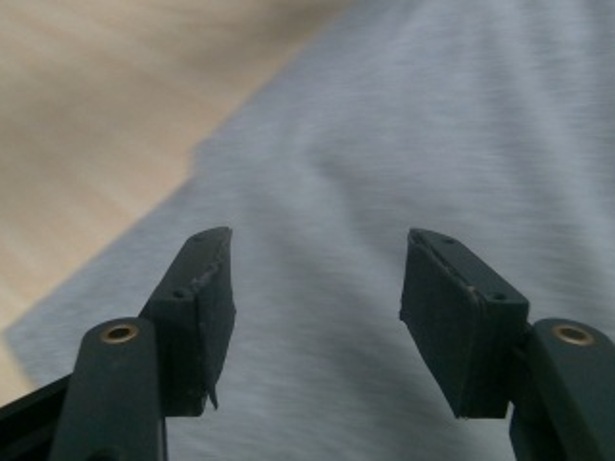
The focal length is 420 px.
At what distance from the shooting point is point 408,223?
178 mm

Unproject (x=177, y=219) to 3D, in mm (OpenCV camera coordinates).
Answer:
(-61, -5, 193)

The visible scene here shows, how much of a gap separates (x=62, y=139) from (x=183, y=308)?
0.217m

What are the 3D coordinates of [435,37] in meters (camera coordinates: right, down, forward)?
(0.077, -0.117, 0.257)

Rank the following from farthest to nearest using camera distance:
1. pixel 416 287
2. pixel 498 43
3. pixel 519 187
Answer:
pixel 498 43
pixel 519 187
pixel 416 287

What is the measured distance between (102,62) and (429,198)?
0.240 meters

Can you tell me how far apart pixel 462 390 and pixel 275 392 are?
3.32 inches

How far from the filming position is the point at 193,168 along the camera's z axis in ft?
0.693

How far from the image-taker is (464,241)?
173mm

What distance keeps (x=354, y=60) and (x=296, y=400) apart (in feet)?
0.642

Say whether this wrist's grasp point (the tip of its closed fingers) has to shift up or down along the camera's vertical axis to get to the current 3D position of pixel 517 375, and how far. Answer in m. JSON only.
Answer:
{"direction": "down", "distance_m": 0.018}

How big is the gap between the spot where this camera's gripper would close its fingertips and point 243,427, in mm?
70

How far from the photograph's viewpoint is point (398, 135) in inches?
8.25

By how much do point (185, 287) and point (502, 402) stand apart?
60mm

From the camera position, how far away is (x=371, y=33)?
267 millimetres

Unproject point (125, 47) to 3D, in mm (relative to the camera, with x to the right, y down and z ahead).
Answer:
(-130, -131, 288)

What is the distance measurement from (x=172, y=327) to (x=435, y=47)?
0.794 feet

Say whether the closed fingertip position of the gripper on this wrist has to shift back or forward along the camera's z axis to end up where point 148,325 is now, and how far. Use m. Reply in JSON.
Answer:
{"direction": "back", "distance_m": 0.045}

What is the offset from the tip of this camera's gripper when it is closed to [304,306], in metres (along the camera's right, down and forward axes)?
(-0.003, 0.023, 0.050)

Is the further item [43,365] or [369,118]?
[369,118]

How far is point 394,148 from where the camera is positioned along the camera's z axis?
0.669ft

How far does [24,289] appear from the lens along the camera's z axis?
179 mm

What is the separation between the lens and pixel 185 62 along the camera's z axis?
269 mm

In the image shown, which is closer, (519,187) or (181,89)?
(519,187)

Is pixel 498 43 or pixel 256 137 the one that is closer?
pixel 256 137

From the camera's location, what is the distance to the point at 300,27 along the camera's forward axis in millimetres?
279

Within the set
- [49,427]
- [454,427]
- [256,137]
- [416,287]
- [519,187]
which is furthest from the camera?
[256,137]
